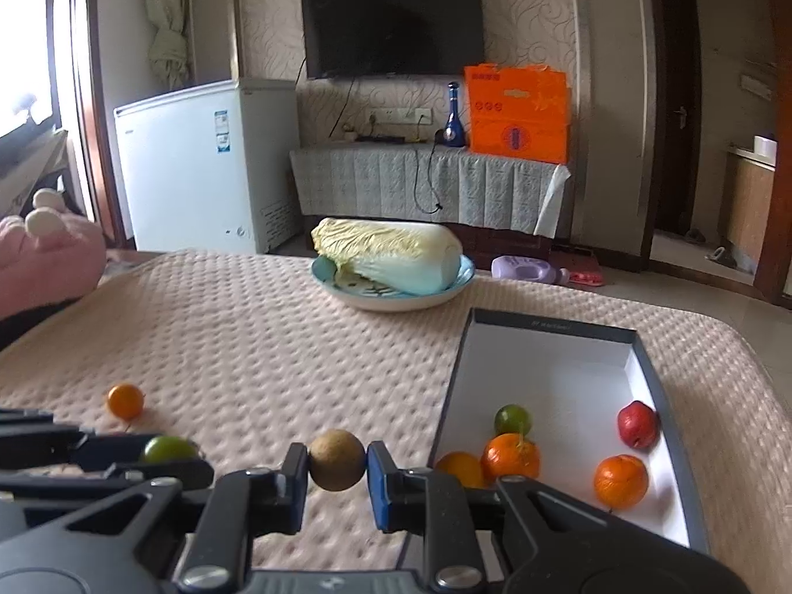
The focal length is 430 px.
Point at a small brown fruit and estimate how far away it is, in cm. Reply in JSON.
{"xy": [334, 455], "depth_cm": 12.6}
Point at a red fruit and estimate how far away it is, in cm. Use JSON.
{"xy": [638, 424], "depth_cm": 25.6}
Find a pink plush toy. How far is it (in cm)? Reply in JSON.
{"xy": [47, 258], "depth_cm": 50.2}
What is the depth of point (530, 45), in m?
1.499
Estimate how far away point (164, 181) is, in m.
1.920
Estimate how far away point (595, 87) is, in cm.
144.3
